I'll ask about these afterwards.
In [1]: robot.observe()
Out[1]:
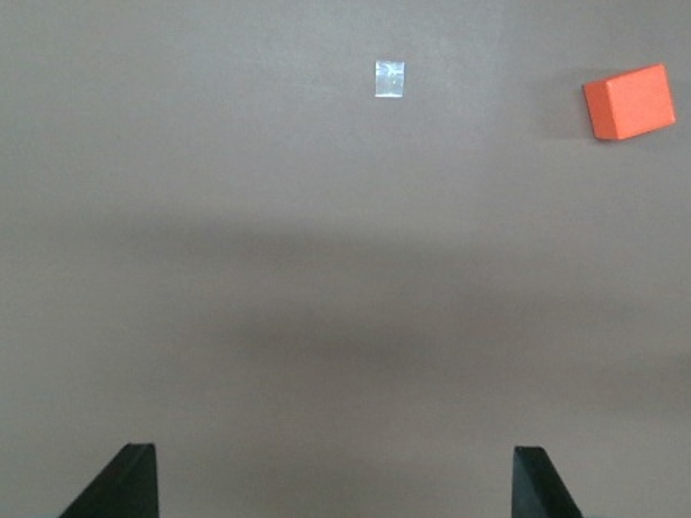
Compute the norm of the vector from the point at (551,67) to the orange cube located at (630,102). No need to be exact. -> 8 cm
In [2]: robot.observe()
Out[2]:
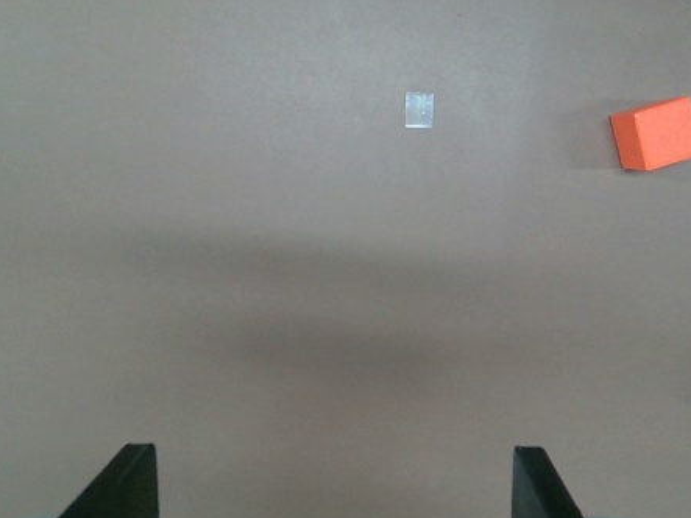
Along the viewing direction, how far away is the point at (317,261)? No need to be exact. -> 54 cm
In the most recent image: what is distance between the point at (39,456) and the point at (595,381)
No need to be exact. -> 53 cm
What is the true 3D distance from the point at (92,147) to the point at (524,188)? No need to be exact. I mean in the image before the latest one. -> 38 cm
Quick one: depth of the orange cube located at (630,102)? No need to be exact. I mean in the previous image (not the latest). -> 46 cm
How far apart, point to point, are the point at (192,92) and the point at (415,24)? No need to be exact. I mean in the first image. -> 20 cm
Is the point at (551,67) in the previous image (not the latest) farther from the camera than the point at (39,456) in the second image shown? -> nope
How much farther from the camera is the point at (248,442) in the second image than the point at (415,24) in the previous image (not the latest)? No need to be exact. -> 8 cm
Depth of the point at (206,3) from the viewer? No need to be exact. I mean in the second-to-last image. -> 49 cm
